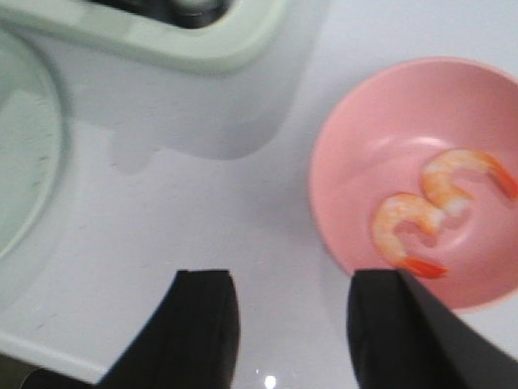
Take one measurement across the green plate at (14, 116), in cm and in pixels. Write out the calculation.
Actual size ≈ 13.8 cm
Edges: (14, 38), (14, 244)
Apparent size = 244 - 38 = 206 px
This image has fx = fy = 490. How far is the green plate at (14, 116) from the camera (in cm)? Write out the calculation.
Depth = focal length × actual size / apparent size = 490 × 13.8 / 206 = 32.8 cm
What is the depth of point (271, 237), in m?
0.31
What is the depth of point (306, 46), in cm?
34.8
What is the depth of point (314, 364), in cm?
29.2
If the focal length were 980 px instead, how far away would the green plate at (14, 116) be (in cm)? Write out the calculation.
Depth = focal length × actual size / apparent size = 980 × 13.8 / 206 = 65.7 cm
